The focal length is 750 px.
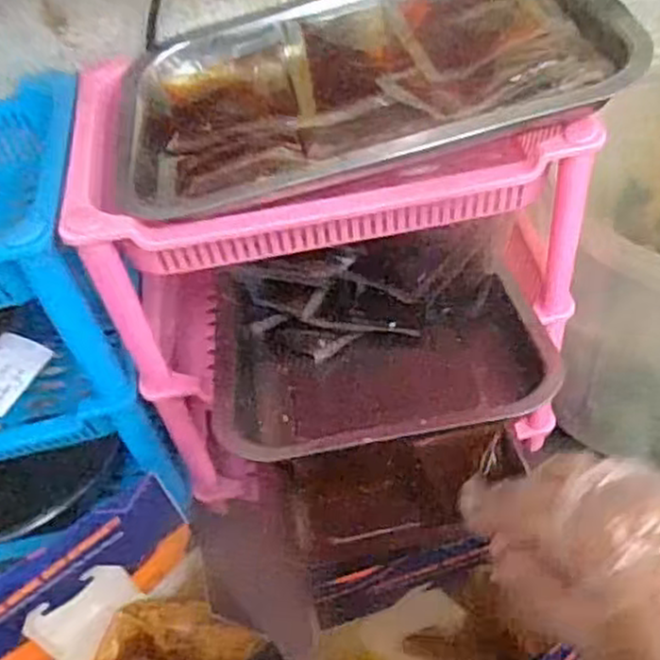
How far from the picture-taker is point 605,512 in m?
0.28

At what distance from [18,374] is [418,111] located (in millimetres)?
309

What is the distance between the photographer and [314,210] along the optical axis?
435 millimetres

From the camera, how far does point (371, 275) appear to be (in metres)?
0.56

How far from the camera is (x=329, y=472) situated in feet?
1.83

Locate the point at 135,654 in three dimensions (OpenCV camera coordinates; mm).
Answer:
(-132, 221, 504)

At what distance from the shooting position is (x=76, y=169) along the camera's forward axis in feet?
1.48

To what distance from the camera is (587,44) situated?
1.458 feet

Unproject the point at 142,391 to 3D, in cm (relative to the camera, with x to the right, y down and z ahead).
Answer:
(-12.3, 4.1, 49.7)

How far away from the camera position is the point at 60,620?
0.52 meters

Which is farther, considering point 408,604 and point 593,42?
point 408,604

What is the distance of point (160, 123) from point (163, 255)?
0.10 m

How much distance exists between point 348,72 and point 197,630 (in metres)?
0.39

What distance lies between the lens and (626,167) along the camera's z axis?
667 millimetres

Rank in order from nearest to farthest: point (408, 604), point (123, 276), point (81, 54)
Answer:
point (123, 276)
point (408, 604)
point (81, 54)

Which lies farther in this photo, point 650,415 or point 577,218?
point 650,415

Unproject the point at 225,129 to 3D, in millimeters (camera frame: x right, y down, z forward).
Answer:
(-66, -127, 492)

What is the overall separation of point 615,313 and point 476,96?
204 mm

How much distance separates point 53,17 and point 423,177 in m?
0.29

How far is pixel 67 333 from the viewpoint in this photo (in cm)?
46.7

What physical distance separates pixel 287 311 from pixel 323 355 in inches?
2.07

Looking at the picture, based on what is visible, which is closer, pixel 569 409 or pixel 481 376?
pixel 481 376

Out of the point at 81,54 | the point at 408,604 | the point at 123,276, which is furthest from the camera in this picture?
the point at 81,54
